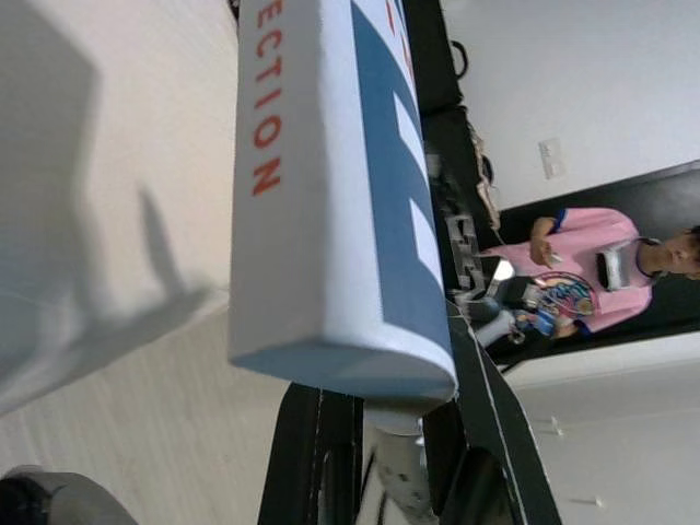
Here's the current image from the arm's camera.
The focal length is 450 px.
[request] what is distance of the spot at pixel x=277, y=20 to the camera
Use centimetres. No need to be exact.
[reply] 7 cm.
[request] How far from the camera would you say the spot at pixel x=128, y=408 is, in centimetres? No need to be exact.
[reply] 88 cm.
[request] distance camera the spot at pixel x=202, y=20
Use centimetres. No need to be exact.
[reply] 49 cm.
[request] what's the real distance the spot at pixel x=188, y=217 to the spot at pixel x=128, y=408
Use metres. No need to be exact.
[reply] 0.71 m.
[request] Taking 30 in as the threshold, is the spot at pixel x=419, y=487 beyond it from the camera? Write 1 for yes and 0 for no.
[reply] 0
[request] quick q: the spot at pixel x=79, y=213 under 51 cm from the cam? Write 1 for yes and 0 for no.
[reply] 1
